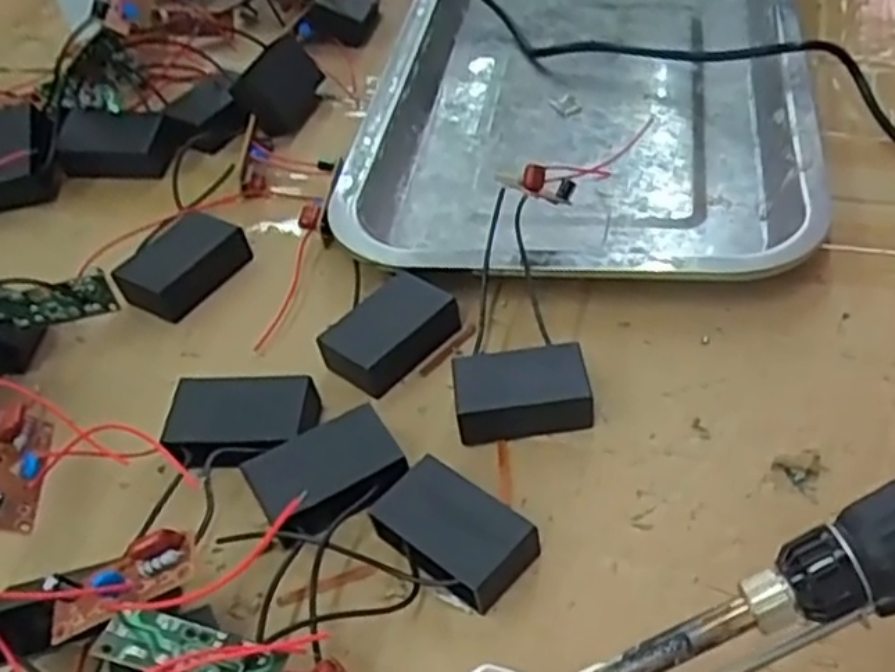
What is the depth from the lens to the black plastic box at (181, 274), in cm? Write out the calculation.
Opposite edges: (132, 305), (233, 224)
Physical size across the view: about 5.5 cm
Size in the image = sqrt((233 - 132)^2 + (305 - 224)^2) = 129 px
Focal length: about 840 px
Depth = focal length * physical size / size in the image = 840 * 5.5 / 129 = 35.8 cm
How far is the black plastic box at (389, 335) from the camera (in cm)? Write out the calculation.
Opposite edges: (337, 375), (440, 288)
Physical size across the view: about 5.2 cm
Size in the image = sqrt((440 - 337)^2 + (375 - 288)^2) = 135 px
Depth = focal length * physical size / size in the image = 840 * 5.2 / 135 = 32.4 cm
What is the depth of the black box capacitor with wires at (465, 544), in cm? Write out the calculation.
Opposite edges: (392, 487), (517, 580)
Physical size across the view: about 5.0 cm
Size in the image = sqrt((517 - 392)^2 + (580 - 487)^2) = 156 px
Depth = focal length * physical size / size in the image = 840 * 5.0 / 156 = 26.9 cm
